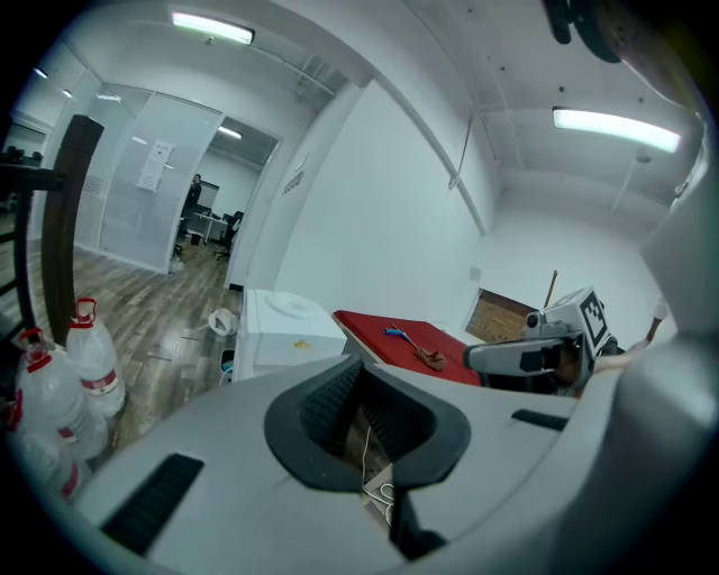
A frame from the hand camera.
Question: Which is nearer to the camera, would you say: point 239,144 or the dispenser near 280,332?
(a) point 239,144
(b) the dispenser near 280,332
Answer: (b)

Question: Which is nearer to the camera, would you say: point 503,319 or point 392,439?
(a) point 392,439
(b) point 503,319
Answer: (a)

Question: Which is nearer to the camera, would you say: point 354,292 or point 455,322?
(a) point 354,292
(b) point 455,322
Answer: (a)

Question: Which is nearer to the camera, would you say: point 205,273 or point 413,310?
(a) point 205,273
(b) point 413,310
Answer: (b)

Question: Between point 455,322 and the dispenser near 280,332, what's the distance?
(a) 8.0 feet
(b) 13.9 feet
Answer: (a)

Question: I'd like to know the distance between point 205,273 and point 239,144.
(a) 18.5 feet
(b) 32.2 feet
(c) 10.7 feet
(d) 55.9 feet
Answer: (c)

